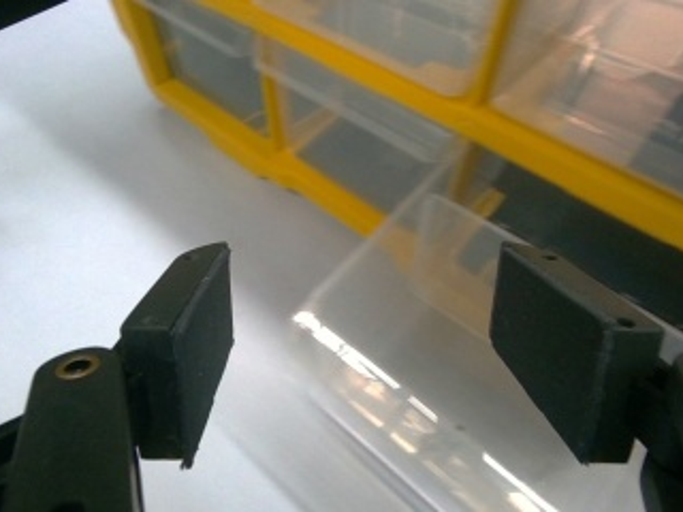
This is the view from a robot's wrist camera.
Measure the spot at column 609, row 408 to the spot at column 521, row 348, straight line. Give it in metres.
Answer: Looks like 0.021 metres.
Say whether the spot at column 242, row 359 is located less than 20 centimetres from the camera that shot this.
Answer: No
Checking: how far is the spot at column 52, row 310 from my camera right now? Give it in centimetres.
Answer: The camera is 25.7 centimetres from the spot at column 52, row 310.
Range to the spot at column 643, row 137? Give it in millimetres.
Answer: Estimated at 143 millimetres.
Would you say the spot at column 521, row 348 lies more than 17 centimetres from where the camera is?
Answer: No
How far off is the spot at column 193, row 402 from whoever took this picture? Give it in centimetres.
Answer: That's 7.4 centimetres.
